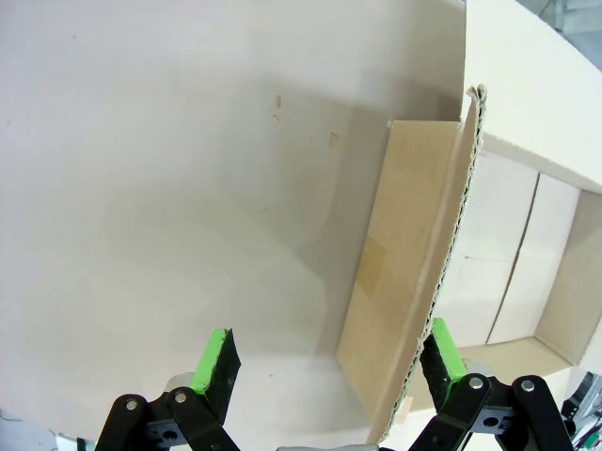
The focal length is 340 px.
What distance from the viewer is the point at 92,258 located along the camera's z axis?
10.62 inches

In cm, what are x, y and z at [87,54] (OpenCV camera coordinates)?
(-18.0, -14.9, 22.1)

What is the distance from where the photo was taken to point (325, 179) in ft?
0.985

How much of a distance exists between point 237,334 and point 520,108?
1.072ft

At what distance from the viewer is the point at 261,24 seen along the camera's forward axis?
0.249 metres

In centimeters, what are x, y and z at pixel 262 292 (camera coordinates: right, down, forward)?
(-3.6, 5.9, 31.7)

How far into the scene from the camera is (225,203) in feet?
0.937

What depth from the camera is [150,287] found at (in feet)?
0.951

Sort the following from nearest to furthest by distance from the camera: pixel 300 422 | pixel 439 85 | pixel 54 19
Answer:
pixel 54 19 → pixel 439 85 → pixel 300 422

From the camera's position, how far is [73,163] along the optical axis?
0.244 metres

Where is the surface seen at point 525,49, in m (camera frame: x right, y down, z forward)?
(0.189, -0.153, 0.213)

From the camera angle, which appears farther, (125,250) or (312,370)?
(312,370)

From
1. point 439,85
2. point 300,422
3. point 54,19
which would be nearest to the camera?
point 54,19

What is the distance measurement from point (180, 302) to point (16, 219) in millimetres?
182

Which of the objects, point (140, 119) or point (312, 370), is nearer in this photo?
point (140, 119)

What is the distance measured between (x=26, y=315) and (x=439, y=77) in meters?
0.487

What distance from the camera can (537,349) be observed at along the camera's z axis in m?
0.408

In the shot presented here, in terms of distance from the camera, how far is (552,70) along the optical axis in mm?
225

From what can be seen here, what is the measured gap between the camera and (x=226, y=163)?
277 mm

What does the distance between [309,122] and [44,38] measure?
259mm

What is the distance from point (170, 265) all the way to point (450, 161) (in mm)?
241

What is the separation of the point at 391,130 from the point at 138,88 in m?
0.223

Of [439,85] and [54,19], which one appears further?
[439,85]
